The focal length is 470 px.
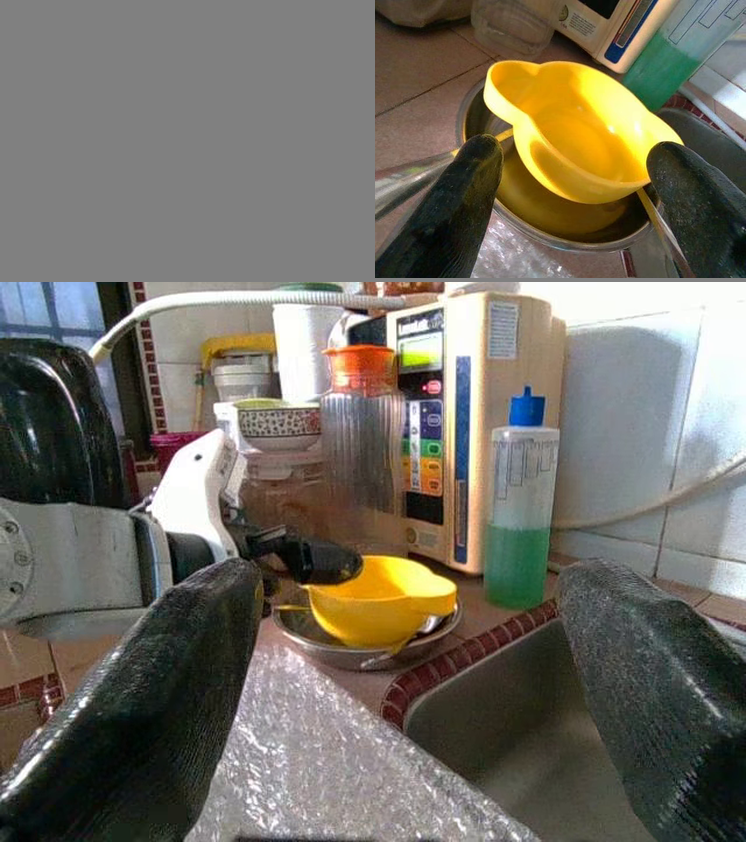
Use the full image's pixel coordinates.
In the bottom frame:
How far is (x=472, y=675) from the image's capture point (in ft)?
1.293

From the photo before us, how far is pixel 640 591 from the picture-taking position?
0.079 metres

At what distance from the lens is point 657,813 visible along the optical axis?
2.65 inches

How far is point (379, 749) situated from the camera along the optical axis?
0.258m

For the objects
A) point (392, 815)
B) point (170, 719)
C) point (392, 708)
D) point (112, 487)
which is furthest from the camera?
point (112, 487)

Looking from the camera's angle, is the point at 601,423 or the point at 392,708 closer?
the point at 392,708

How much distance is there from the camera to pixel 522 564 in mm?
446

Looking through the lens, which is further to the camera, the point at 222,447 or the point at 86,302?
the point at 86,302

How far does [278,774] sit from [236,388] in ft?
2.469

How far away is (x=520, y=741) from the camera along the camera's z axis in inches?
17.99

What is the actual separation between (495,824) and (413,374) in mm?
434

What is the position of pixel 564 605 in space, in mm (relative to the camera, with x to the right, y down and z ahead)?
(40, 11, 98)

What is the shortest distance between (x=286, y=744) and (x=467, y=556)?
0.296 meters

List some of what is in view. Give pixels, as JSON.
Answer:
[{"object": "cup", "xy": [380, 598]}]

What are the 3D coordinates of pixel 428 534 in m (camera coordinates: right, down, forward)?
(0.064, -0.023, 0.535)

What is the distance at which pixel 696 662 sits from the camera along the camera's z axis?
0.062 metres

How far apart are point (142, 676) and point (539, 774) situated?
0.479 metres

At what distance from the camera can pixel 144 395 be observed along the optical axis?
33.36 inches
